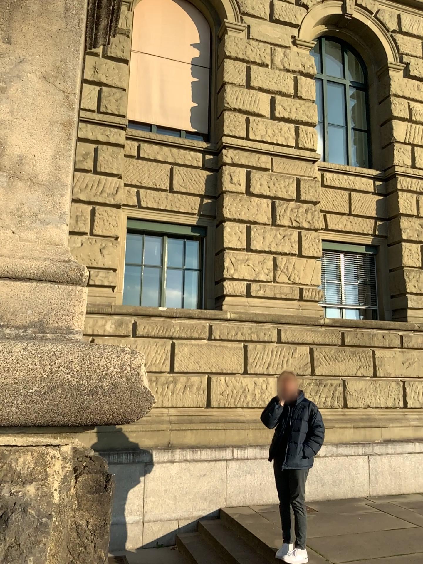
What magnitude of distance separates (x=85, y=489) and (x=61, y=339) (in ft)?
1.05

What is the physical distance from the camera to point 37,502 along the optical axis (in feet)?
2.79

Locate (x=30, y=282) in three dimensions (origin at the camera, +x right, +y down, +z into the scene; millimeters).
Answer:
(-375, 13, 980)

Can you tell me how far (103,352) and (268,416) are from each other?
175 inches

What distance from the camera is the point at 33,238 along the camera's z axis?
1.02 meters

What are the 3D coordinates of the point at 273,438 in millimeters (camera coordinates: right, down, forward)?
(661, 1715, 4957)

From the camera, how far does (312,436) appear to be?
15.7ft

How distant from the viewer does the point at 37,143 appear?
106cm

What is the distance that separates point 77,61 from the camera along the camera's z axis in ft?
3.73

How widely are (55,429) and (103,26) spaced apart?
1.24 meters

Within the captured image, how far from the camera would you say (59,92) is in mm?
1097

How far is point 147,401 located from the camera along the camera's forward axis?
85 cm

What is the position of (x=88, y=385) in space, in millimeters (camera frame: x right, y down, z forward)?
(-213, 190, 815)

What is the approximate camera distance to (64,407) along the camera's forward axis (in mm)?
808

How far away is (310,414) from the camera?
4.84 m
